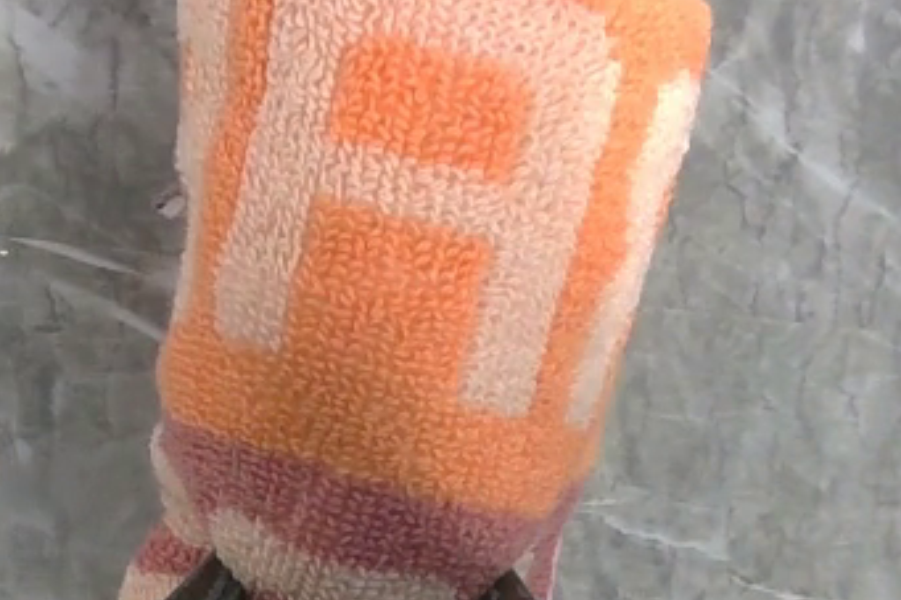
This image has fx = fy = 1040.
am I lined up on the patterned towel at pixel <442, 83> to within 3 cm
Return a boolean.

False

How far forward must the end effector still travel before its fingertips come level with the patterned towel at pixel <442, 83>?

Approximately 0.8 cm

